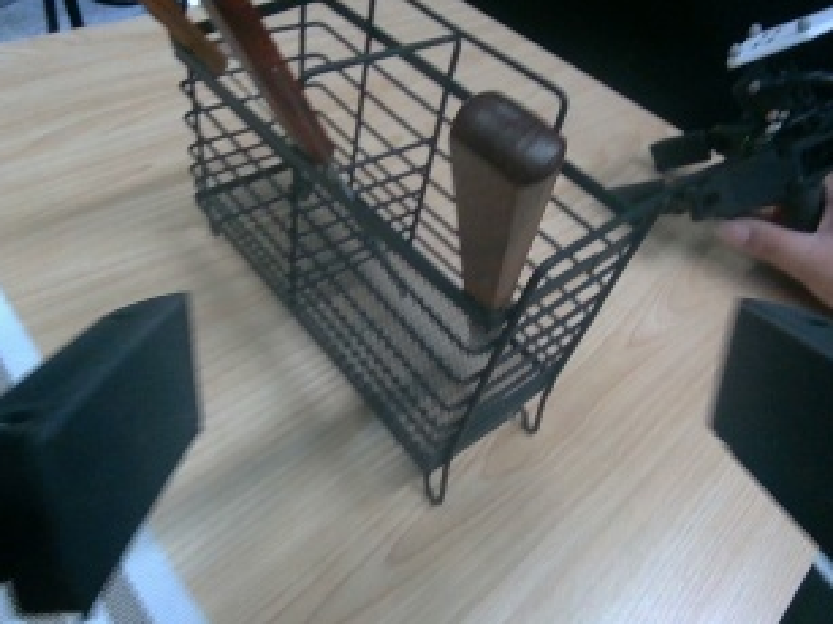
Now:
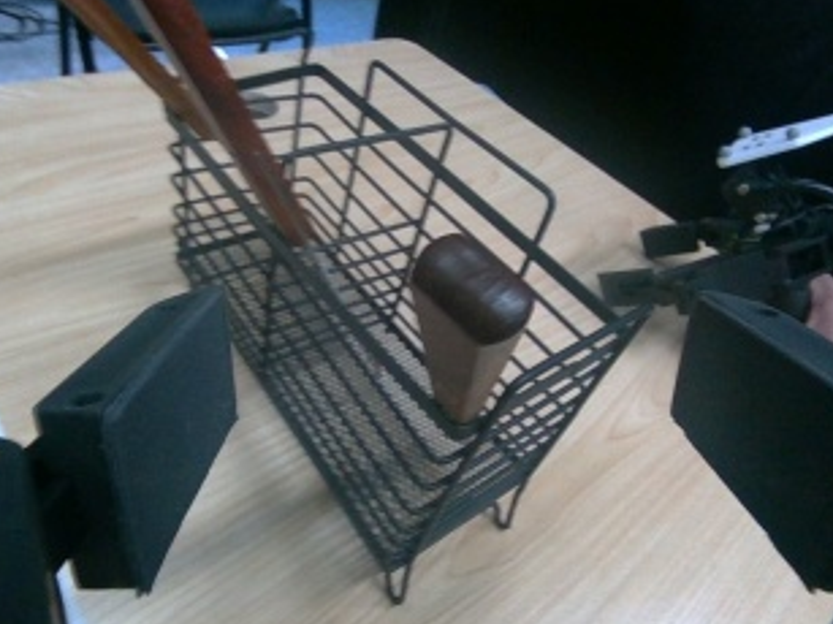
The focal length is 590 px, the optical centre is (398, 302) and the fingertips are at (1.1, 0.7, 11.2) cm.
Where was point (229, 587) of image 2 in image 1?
[279, 497]
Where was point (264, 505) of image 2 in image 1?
[304, 425]
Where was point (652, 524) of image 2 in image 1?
[674, 422]
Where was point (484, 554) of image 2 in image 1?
[515, 456]
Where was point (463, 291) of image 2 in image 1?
[501, 139]
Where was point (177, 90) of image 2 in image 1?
[185, 24]
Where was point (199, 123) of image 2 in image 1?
[212, 55]
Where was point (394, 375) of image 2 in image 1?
[427, 276]
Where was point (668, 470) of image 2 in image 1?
[688, 372]
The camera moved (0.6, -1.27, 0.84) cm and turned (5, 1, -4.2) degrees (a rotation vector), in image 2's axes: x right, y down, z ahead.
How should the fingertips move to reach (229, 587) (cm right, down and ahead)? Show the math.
Same point in image 1: (279, 497)
Lens distortion: small
With the camera's turn undone = (279, 497) rotated by (-5, -1, 4.2) degrees = (248, 547)
Shift in y = 547 - 587 = -40 px
Pixels from centre = 547 - 302 = 245 px
Depth = (focal length * move down - pixels from centre * move ahead) / shift = (590 * (-1.27) - 245 * 0.84) / (-40) = (-749.3 - 205.8) / (-40) = -955.1 / (-40) = 23.9 cm
Right of the camera = (x - centre x) * depth / focal length = (229 - 398) * 23.9 / 590 = -6.8 cm
Down from the camera = (y - centre y) * depth / focal length = (587 - 302) * 23.9 / 590 = 11.5 cm
Offset = (right, down, depth) - fingertips = (-6.8, 11.5, 23.9) - (1.1, 0.7, 11.2) = (-7.9, 10.8, 12.7) cm
Between the fingers? no
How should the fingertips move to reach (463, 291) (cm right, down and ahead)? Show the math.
Same point in image 1: (501, 139)
Lens distortion: small
With the camera's turn undone = (501, 139) rotated by (-5, -1, 4.2) degrees = (498, 201)
Shift in y = 201 - 291 = -90 px
Pixels from centre = 201 - 302 = -101 px
Depth = (focal length * move down - pixels from centre * move ahead) / shift = (590 * (-1.27) - (-101) * 0.84) / (-90) = (-749.3 - (-84.84)) / (-90) = -664.46 / (-90) = 7.4 cm
Right of the camera = (x - centre x) * depth / focal length = (463 - 398) * 7.4 / 590 = 0.8 cm
Down from the camera = (y - centre y) * depth / focal length = (291 - 302) * 7.4 / 590 = -0.1 cm
Offset = (right, down, depth) - fingertips = (0.8, -0.1, 7.4) - (1.1, 0.7, 11.2) = (-0.3, -0.8, -3.8) cm
Between the fingers? no
